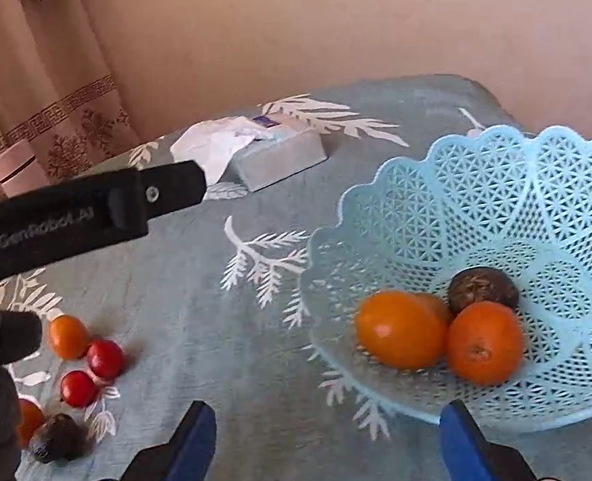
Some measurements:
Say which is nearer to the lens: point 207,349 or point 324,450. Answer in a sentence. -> Checking point 207,349 against point 324,450, the one with less depth is point 324,450.
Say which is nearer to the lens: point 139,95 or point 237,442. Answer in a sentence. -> Checking point 139,95 against point 237,442, the one with less depth is point 237,442.
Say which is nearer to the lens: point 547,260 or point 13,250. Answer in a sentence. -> Checking point 547,260 against point 13,250, the one with less depth is point 13,250.
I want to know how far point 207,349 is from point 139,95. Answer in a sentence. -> Point 207,349 and point 139,95 are 45.1 in apart.
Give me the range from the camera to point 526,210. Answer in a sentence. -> The estimated depth of point 526,210 from the camera is 9.9 in.
